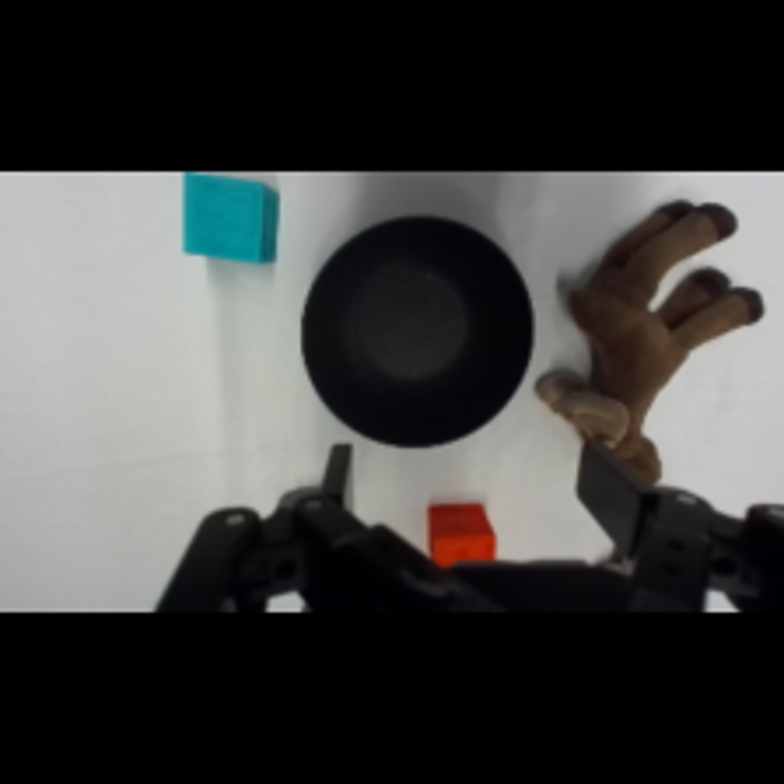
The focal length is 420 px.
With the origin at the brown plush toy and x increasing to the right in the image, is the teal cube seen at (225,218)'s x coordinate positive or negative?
negative
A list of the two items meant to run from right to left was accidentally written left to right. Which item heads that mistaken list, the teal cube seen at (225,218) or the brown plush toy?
the teal cube
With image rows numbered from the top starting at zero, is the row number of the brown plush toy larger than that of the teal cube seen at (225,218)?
yes
